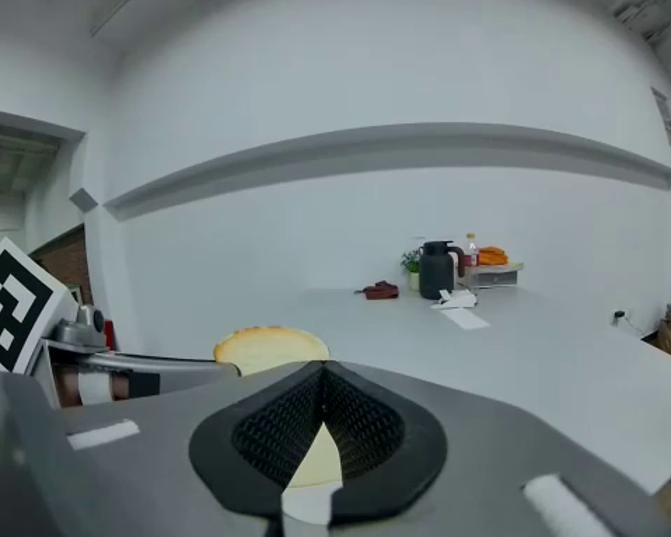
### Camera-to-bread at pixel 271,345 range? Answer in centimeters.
~17.8 cm

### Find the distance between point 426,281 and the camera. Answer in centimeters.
~75.6 cm

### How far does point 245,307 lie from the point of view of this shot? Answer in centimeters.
~114.2 cm

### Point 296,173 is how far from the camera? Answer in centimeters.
~98.3 cm

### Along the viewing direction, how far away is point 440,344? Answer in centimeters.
~45.2 cm

